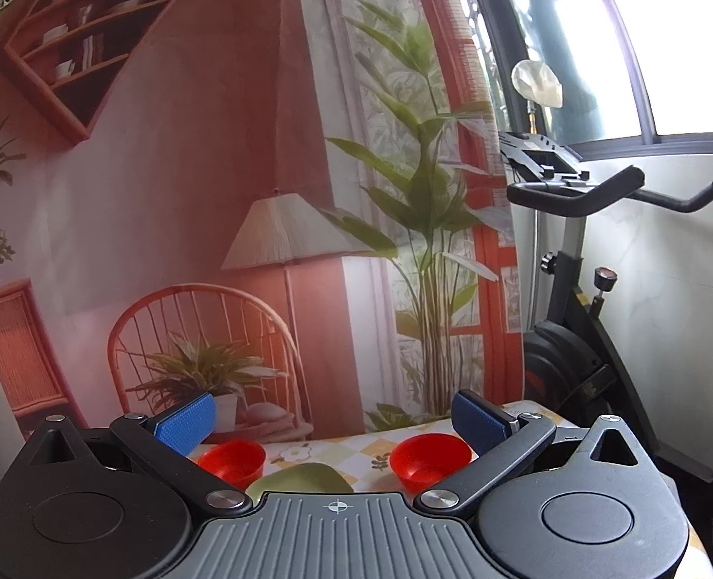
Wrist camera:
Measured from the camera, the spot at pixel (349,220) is 69 cm away.
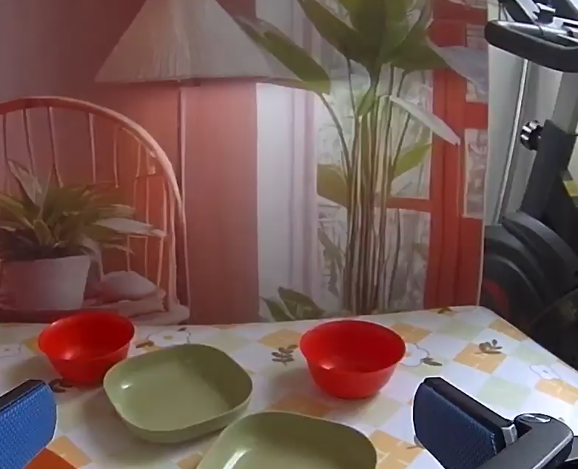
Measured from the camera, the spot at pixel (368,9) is 79 cm away.
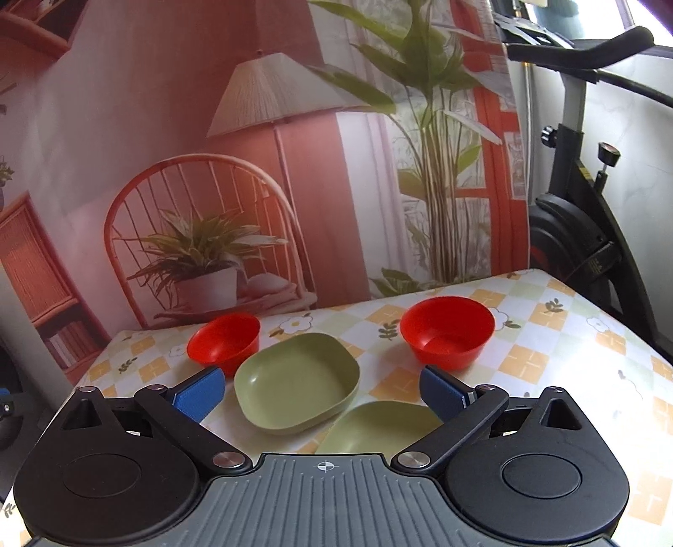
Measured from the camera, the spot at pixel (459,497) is 4 cm away.
